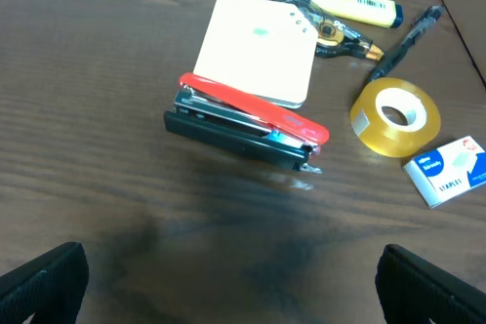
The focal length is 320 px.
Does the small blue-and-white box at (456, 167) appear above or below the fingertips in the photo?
above
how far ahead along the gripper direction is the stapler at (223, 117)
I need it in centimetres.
11.5
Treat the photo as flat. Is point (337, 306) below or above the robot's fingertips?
below
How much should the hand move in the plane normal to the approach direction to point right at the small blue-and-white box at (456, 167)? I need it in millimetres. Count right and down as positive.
+143, +26
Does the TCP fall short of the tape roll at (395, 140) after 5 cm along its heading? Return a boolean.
true
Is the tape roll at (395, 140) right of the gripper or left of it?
right
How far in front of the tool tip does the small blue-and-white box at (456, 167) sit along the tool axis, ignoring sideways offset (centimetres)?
10.3
